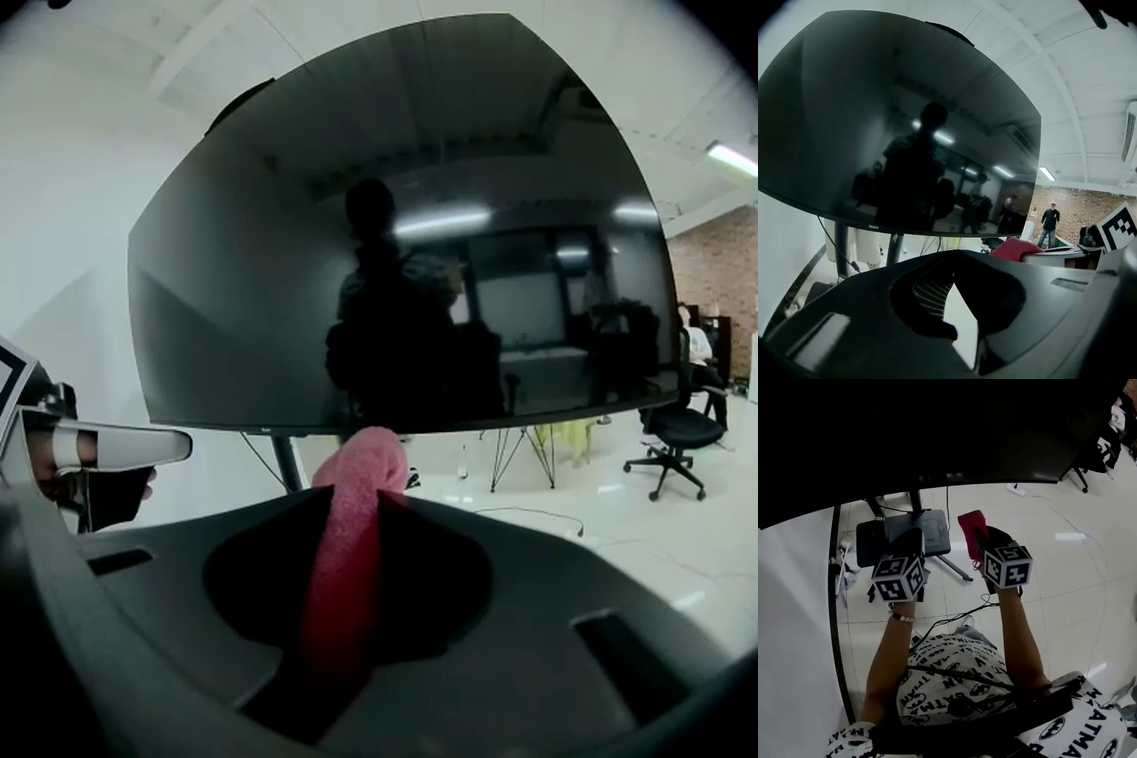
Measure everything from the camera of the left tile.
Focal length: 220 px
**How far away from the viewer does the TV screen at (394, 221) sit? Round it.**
approx. 0.23 m

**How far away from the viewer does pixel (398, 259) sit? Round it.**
approx. 0.24 m

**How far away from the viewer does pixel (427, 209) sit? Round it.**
approx. 0.22 m

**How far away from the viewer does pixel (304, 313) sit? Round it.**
approx. 0.28 m

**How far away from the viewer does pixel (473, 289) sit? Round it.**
approx. 0.22 m

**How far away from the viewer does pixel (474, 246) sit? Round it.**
approx. 0.21 m

